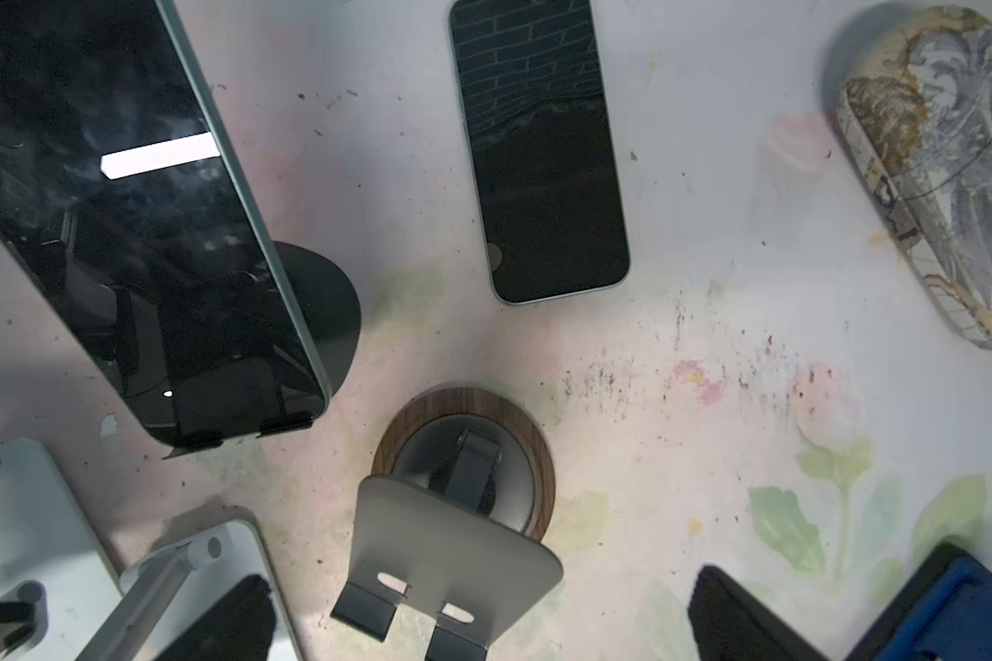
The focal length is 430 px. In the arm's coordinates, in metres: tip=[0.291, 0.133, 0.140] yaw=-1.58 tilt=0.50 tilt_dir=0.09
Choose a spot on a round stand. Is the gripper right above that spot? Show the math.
Round stand: pixel (416, 452)
Spot straight below the gripper: (476, 533)
Offset right in the picture ≈ -0.032 m
Offset up in the picture ≈ 0.006 m
Picture right, in the arm's axes = (cos(yaw), sin(yaw)) = (cos(-1.58), sin(-1.58)) = (-0.009, -1.000)
Picture up, in the arm's axes = (-sin(yaw), cos(yaw)) = (1.000, -0.009)
Move = offset right · picture right + offset up · picture up = -0.032 · (-0.009, -1.000) + 0.006 · (1.000, -0.009) = (0.006, 0.032) m
New position = tip + move = (0.291, 0.133) + (0.006, 0.032) = (0.297, 0.165) m
Distance to move = √(0.006² + 0.032²) = 0.033 m
Lined up (within 0.02 m)? 0.033 ≥ 0.02, so no
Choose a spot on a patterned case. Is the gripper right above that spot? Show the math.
Patterned case: pixel (963, 153)
Spot straight below the gripper: (476, 533)
Offset right in the picture ≈ 0.213 m
Offset up in the picture ≈ 0.135 m
Picture right, in the arm's axes = (cos(yaw), sin(yaw)) = (cos(-1.58), sin(-1.58)) = (-0.009, -1.000)
Picture up, in the arm's axes = (-sin(yaw), cos(yaw)) = (1.000, -0.009)
Move = offset right · picture right + offset up · picture up = 0.213 · (-0.009, -1.000) + 0.135 · (1.000, -0.009) = (0.133, -0.214) m
New position = tip + move = (0.291, 0.133) + (0.133, -0.214) = (0.424, -0.081) m
Distance to move = √(0.133² + (-0.214)²) = 0.252 m
Lined up (within 0.02 m)? 0.252 ≥ 0.02, so no
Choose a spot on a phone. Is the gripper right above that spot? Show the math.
Phone: pixel (535, 114)
Spot straight below the gripper: (476, 533)
Offset right in the picture ≈ 0.026 m
Offset up in the picture ≈ 0.165 m
Picture right, in the arm's axes = (cos(yaw), sin(yaw)) = (cos(-1.58), sin(-1.58)) = (-0.009, -1.000)
Picture up, in the arm's axes = (-sin(yaw), cos(yaw)) = (1.000, -0.009)
Move = offset right · picture right + offset up · picture up = 0.026 · (-0.009, -1.000) + 0.165 · (1.000, -0.009) = (0.165, -0.027) m
New position = tip + move = (0.291, 0.133) + (0.165, -0.027) = (0.456, 0.106) m
Distance to move = √(0.165² + (-0.027)²) = 0.167 m
Lined up (within 0.02 m)? 0.167 ≥ 0.02, so no
